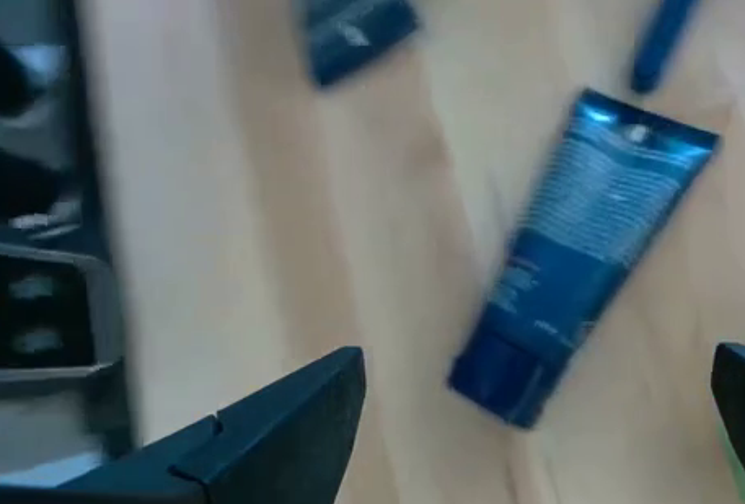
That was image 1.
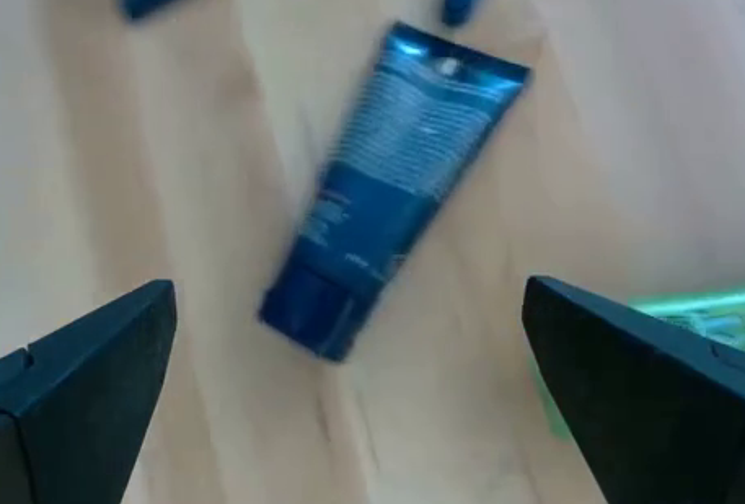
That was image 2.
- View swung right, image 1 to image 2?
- yes
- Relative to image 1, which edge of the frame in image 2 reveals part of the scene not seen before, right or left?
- right
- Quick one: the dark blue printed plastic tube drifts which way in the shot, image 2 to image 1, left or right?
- right
